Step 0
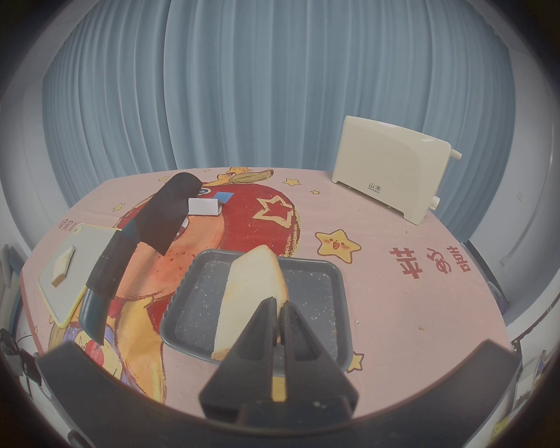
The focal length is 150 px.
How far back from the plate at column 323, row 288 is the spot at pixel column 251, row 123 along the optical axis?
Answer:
~60.2 centimetres
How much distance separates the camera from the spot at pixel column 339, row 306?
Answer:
~12.3 centimetres
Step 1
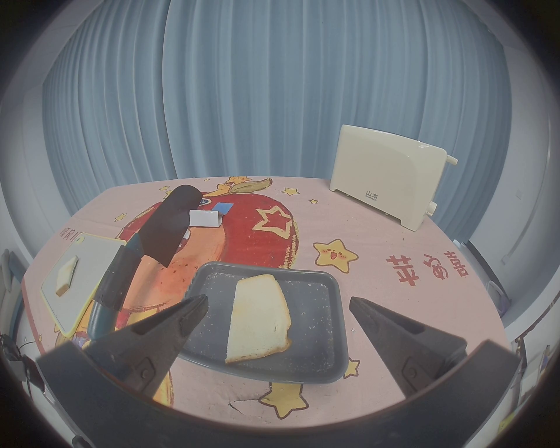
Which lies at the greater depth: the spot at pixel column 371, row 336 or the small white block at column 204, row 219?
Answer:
the small white block at column 204, row 219
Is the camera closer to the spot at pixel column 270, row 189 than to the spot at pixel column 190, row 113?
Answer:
yes
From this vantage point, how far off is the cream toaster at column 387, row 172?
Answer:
~23.8 centimetres
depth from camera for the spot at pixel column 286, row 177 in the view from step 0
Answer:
~36.6 centimetres
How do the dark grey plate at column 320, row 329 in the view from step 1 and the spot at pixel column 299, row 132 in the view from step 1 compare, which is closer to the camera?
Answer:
the dark grey plate at column 320, row 329 in the view from step 1
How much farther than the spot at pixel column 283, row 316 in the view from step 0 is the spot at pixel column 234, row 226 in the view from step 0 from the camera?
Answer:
~14.1 centimetres
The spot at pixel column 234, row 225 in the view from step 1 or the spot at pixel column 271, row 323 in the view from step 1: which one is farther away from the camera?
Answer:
the spot at pixel column 234, row 225 in the view from step 1
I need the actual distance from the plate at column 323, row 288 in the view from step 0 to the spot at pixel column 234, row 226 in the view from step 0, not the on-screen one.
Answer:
~14.4 centimetres
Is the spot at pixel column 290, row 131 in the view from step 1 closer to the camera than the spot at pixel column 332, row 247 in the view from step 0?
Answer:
no
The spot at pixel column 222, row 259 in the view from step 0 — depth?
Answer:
~16.1 centimetres
